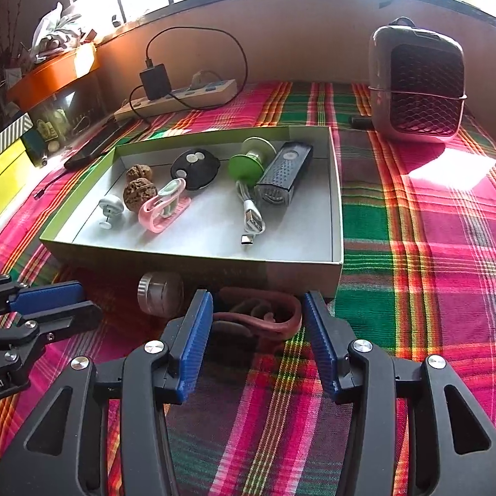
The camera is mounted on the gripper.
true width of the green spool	2.3 centimeters.
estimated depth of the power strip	38.2 centimeters.
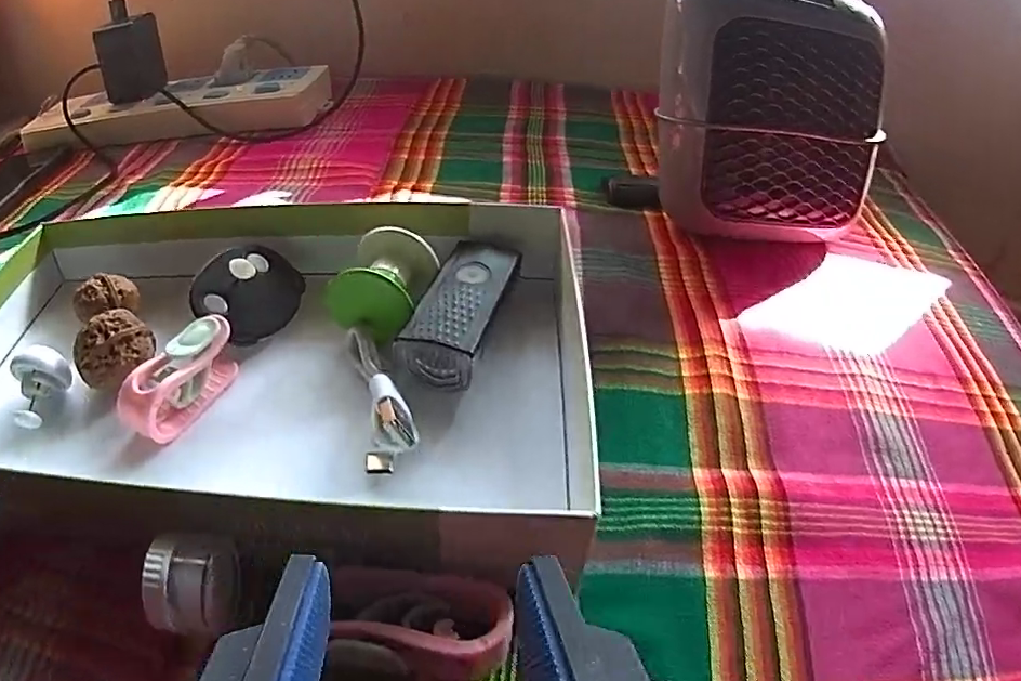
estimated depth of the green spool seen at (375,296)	22.8 centimeters.
